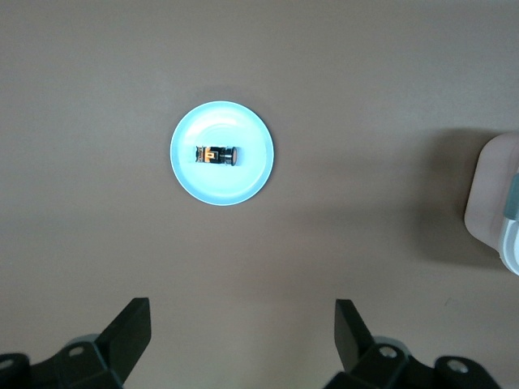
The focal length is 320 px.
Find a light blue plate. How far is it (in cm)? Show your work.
Pixel: (216, 123)
Opposite edges: (222, 101), (222, 205)
Apparent span = 205 - 101 = 104 px
Real span ≈ 18.6 cm
Distance = focal length · real span / apparent span = 320 · 18.6 / 104 = 57.2 cm
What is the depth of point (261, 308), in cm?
63.8
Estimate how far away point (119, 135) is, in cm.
58.0
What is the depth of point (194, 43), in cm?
54.6
